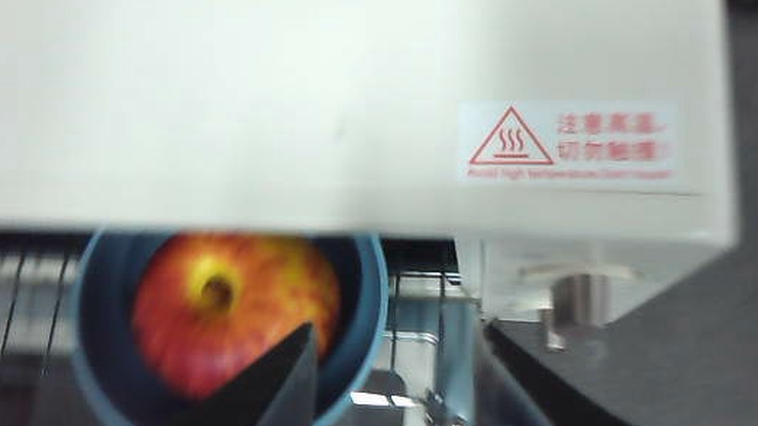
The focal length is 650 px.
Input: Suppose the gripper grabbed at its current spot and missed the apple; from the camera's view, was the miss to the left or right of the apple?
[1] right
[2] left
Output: 1
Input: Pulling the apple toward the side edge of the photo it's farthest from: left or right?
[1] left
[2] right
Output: 2
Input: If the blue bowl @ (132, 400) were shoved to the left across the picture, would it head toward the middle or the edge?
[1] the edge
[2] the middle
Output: 1
